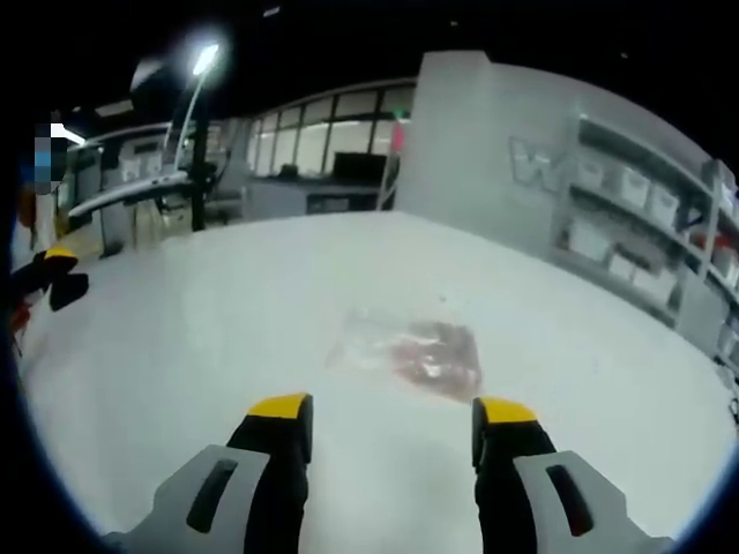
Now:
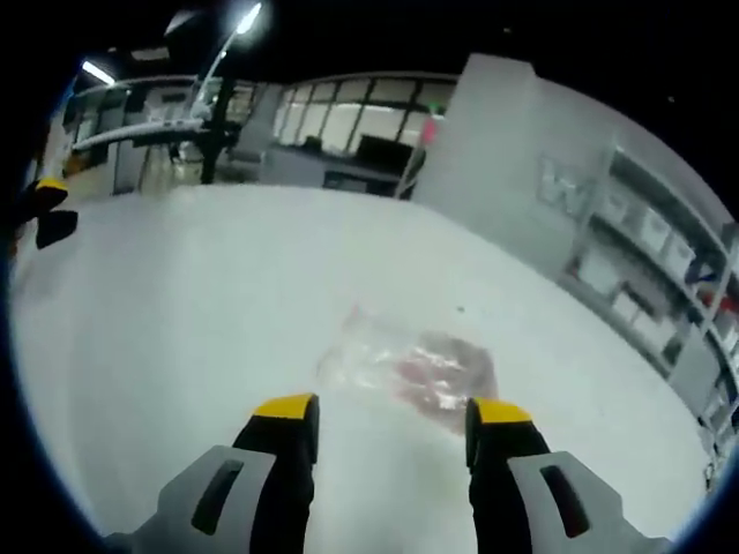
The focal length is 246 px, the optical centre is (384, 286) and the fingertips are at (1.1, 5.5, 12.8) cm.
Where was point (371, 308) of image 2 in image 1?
[363, 307]
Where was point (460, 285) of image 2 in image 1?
[442, 276]
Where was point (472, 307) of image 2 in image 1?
[455, 293]
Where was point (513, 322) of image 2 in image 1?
[496, 301]
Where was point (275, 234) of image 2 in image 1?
[272, 265]
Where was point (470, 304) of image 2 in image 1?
[453, 291]
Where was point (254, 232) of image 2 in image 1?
[253, 267]
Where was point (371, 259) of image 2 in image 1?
[359, 270]
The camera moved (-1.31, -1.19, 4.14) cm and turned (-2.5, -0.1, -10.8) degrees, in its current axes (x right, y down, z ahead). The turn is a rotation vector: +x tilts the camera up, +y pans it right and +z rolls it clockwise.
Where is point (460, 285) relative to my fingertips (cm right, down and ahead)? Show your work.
In image 1: (442, 276)
Lens distortion: small
Corrected for the turn = (442, 276) rotated by (2.5, 0.1, 10.8) degrees = (444, 276)
Parallax in x = 444 − 460 = -16 px
Pixels from centre = 444 − 384 = 60 px
Depth = (focal length × move right − pixels from centre × move ahead) / parallax = (246 × (-1.31) − 60 × 4.14) / (-16) = (-322.26 − 248.4) / (-16) = -570.66 / (-16) = 35.7 cm
Right of the camera ≈ 11.3 cm
Down from the camera ≈ -0.2 cm
Offset = (right, down, depth) − fingertips = (11.3, -0.2, 35.7) − (1.1, 5.5, 12.8) = (10.2, -5.7, 22.9) cm
Between the fingers? no
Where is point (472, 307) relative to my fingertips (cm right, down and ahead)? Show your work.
In image 1: (455, 293)
Lens distortion: too large to triangulate
Estimated depth ≈ 30.8 cm
Right of the camera ≈ 11.6 cm
Down from the camera ≈ 2.7 cm
Offset = (right, down, depth) − fingertips = (11.6, 2.7, 30.8) − (1.1, 5.5, 12.8) = (10.5, -2.8, 18.0) cm
Between the fingers? no
